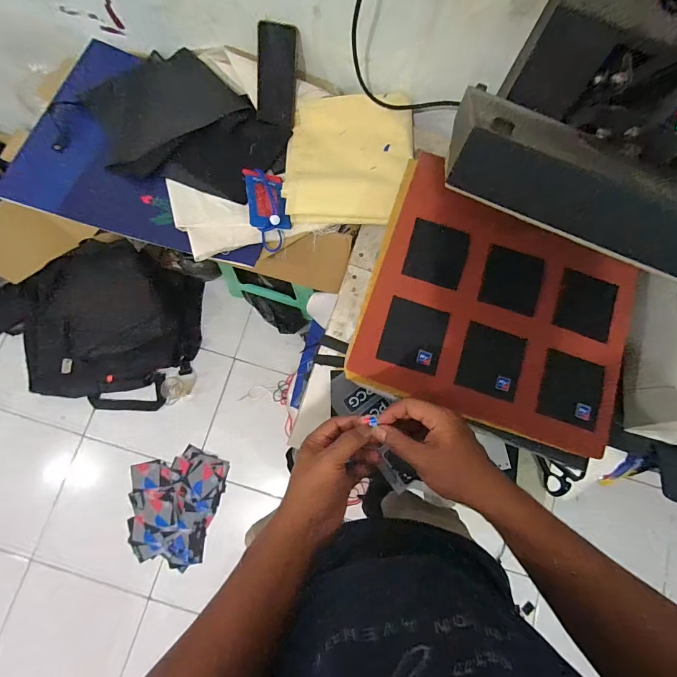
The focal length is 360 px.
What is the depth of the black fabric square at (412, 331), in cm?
52.7
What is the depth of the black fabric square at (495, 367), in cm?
52.6
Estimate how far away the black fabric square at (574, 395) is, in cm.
52.7
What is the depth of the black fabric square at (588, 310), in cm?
54.9
